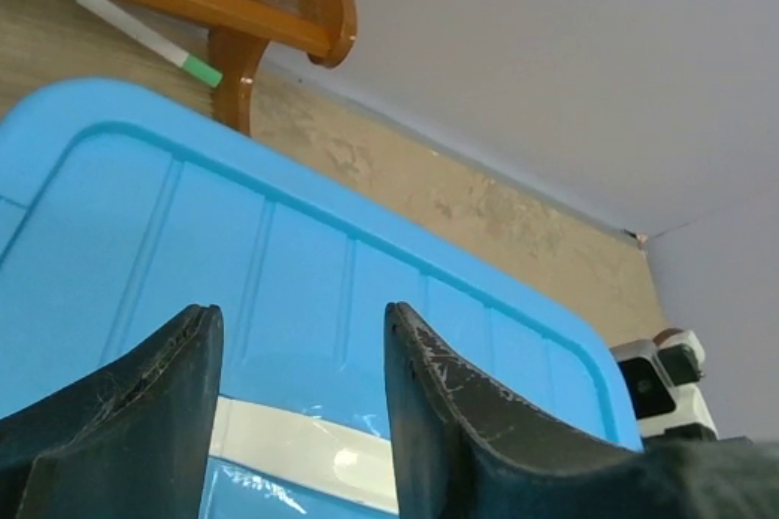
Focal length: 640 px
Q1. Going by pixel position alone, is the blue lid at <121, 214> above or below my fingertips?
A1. Above

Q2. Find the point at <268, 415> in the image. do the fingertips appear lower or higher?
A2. Higher

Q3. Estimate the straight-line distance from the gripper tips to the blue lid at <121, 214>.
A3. About 105 millimetres

